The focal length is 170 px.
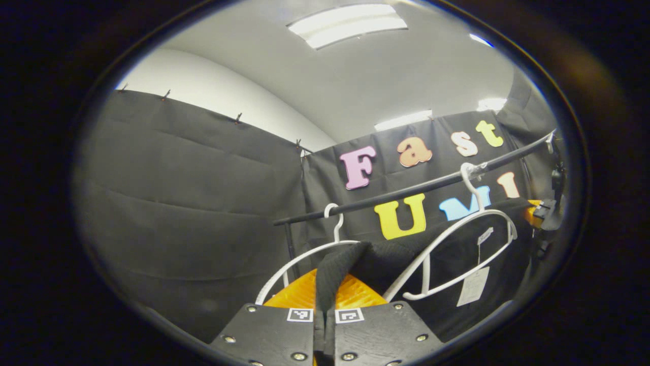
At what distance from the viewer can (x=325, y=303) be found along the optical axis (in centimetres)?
6.7

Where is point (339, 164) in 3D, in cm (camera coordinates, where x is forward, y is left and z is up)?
(131.6, -12.9, 19.7)

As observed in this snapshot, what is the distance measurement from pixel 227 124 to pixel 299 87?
1.395 metres

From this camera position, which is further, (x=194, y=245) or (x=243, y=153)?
(x=243, y=153)

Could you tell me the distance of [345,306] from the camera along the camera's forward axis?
0.217 ft

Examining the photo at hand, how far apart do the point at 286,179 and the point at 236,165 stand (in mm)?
433

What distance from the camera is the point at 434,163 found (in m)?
0.883

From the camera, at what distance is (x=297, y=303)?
0.230 ft

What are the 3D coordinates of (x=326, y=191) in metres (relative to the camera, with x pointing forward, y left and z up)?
(1.303, -0.020, -0.052)

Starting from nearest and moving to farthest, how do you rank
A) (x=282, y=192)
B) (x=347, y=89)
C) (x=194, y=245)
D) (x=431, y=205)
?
(x=194, y=245) < (x=431, y=205) < (x=282, y=192) < (x=347, y=89)

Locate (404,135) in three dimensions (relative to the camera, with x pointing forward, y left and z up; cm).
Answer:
(109.3, -62.1, 44.5)

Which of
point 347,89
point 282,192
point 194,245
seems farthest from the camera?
point 347,89

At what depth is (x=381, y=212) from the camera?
974 mm

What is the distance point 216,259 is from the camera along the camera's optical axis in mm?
601

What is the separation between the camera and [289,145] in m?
1.463

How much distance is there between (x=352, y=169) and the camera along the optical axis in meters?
1.243

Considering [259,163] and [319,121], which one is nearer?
[259,163]

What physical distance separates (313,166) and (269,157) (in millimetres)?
407

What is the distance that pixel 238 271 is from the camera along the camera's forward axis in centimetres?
66.7

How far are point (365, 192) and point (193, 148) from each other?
1.171 metres

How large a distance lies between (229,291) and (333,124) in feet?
9.156

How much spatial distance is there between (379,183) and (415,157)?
340 millimetres

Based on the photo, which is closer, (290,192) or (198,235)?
(198,235)
